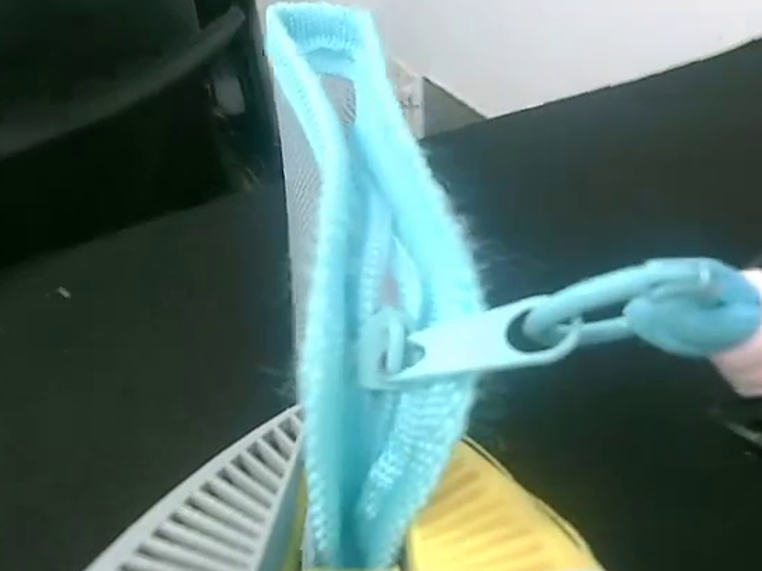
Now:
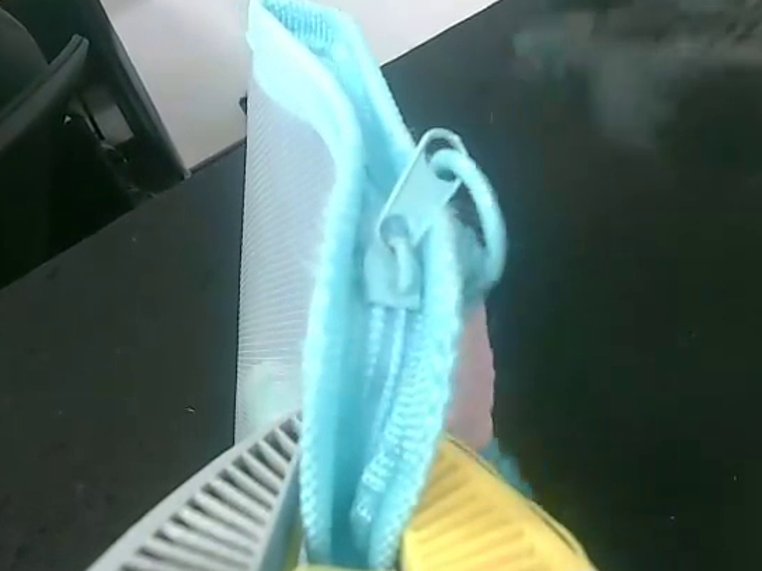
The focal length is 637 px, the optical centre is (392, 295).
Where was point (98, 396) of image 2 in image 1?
[206, 419]
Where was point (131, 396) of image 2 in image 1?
[234, 428]
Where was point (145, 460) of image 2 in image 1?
hidden
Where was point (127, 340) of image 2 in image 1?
[241, 375]
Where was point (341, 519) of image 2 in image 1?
moved
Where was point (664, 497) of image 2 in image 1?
out of view
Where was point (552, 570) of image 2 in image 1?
on the gripper
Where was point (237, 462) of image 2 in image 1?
on the gripper
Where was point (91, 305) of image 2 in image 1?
[217, 334]
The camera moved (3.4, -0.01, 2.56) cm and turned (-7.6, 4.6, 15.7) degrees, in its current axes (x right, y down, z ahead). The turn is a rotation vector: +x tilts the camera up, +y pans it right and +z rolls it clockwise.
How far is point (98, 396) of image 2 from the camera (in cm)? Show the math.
Match in image 1: (206, 419)
Lens distortion: small
Corrected for the turn = (206, 419) rotated by (7.6, -4.6, -15.7) degrees = (184, 388)
Disparity in x = 184 − 98 = 86 px
Pixels from centre = 184 − 392 = -208 px
Depth = (focal length × move right − pixels from centre × move ahead) ÷ disparity = (637 × 3.4 − (-208) × 2.56) ÷ 86 = (2165.8 − (-532.48)) ÷ 86 = 2698.28 ÷ 86 = 31.4 cm
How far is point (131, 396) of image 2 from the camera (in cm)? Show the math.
Match in image 1: (234, 428)
Lens distortion: small
Corrected for the turn = (234, 428) rotated by (7.6, -4.6, -15.7) degrees = (214, 389)
Disparity in x = 214 − 131 = 83 px
Pixels from centre = 214 − 392 = -178 px
Depth = (focal length × move right − pixels from centre × move ahead) ÷ disparity = (637 × 3.4 − (-178) × 2.56) ÷ 83 = (2165.8 − (-455.68)) ÷ 83 = 2621.48 ÷ 83 = 31.6 cm
